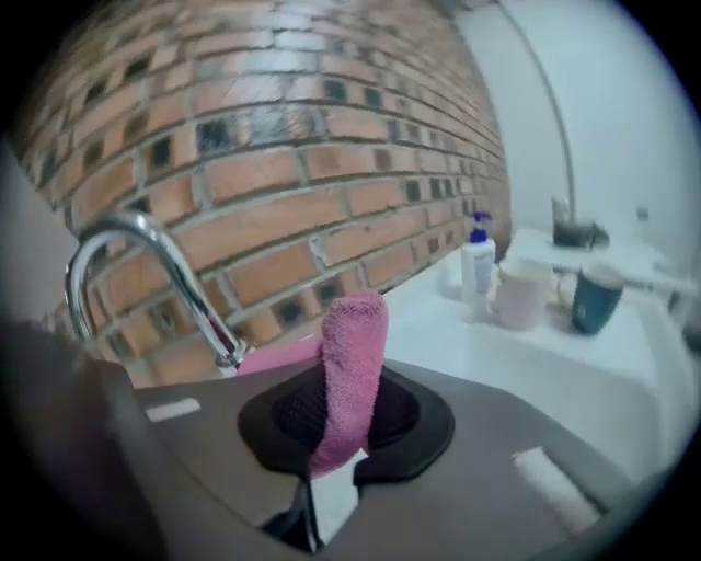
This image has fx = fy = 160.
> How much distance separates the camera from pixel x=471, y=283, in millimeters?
248 mm
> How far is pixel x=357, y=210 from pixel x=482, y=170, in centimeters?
51.1 cm
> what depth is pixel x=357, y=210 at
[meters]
0.232 m
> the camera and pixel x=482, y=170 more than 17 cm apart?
yep
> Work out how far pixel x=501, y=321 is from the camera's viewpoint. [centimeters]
19.8 cm
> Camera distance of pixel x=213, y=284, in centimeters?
16.2 cm
